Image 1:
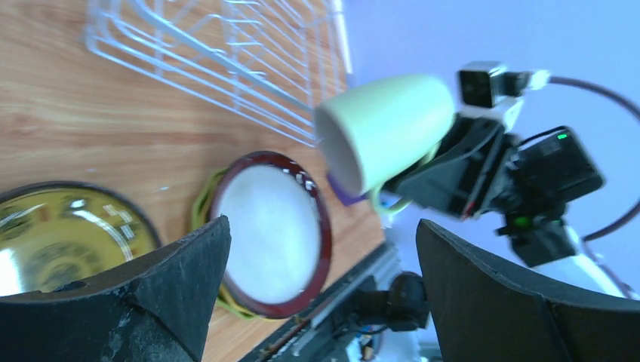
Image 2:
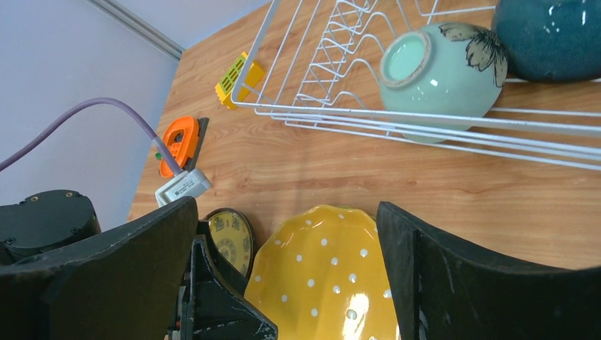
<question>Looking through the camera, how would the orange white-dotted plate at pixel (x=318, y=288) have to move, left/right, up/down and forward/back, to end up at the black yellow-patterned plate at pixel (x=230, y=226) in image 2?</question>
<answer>5.0 inches left, 1.5 inches up and 5.9 inches forward</answer>
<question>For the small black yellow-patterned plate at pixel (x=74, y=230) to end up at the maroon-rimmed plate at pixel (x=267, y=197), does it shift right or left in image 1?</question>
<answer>Right</answer>
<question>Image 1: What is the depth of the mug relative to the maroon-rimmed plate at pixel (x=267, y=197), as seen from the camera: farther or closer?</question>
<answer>Closer</answer>
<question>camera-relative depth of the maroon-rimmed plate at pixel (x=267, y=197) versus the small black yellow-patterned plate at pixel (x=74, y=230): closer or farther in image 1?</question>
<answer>Farther</answer>
